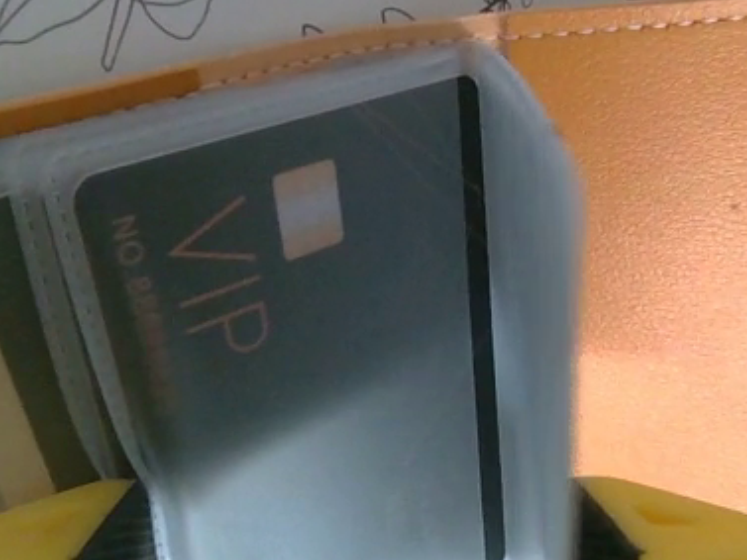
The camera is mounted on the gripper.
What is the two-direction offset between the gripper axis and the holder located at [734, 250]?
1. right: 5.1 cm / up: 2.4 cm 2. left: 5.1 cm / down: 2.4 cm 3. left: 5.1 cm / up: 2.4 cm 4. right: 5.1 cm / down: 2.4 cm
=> 1. right: 5.1 cm / up: 2.4 cm
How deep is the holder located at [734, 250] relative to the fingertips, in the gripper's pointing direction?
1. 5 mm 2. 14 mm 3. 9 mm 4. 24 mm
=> 4. 24 mm
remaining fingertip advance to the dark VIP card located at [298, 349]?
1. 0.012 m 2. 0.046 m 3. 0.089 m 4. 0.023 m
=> 1. 0.012 m
